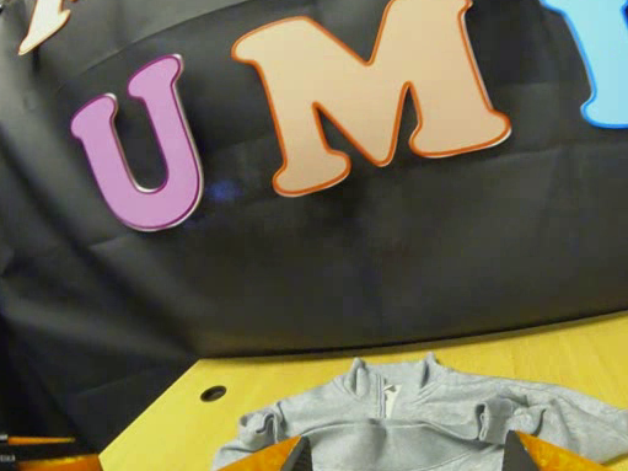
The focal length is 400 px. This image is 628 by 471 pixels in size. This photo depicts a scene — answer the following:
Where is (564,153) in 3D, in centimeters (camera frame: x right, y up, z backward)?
(36.1, 15.2, -48.9)

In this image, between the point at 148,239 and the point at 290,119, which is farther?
the point at 148,239

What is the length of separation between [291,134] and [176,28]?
0.33m

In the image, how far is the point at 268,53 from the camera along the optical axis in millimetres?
561

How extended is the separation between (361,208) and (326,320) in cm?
22.9

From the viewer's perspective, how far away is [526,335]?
538 millimetres

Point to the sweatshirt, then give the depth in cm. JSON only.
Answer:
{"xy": [414, 445], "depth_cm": 37.8}

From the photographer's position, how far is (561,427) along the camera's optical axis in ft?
1.01

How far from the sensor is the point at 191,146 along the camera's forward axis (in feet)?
2.00

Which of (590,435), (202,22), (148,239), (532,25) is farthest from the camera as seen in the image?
(148,239)

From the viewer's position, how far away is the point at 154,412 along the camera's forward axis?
0.63 m

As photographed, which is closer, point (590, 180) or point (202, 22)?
point (590, 180)

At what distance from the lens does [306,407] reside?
1.753 feet

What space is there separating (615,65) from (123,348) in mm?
1102

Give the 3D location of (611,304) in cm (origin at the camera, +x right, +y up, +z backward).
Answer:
(47.4, -11.8, -49.3)

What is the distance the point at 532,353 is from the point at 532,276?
138mm

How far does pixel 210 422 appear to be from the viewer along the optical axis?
1.835 feet

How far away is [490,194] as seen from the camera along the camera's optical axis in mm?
539
